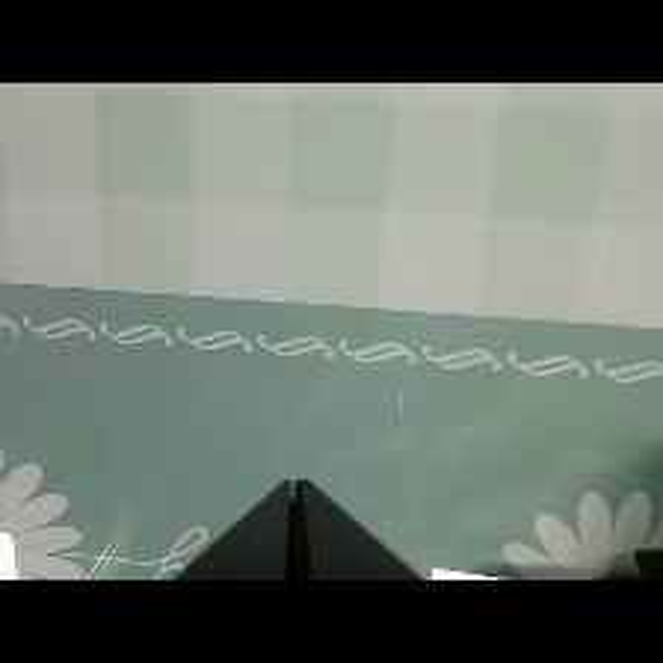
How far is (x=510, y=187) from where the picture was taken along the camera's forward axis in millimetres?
276

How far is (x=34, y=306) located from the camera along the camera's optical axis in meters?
0.31

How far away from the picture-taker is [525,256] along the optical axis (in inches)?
11.15

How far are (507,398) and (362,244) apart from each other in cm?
9.4

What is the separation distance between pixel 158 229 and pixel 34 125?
6.6 centimetres

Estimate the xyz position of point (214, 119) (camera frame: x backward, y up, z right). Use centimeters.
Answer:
(-27.8, 10.2, -3.0)

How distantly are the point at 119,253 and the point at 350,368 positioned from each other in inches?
4.52

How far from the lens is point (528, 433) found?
30.5cm

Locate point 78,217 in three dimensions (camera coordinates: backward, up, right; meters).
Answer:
(-0.297, 0.066, -0.092)

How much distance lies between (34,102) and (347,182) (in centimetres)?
13.5

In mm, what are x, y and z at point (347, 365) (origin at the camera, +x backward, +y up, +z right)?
(-305, 1, 27)

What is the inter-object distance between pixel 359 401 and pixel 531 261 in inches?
3.73

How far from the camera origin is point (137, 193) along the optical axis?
29.1 centimetres

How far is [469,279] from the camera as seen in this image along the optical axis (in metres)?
0.29

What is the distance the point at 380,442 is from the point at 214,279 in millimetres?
106

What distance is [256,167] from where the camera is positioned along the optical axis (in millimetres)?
283

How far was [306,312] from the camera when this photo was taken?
300mm

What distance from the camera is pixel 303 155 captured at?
279 millimetres
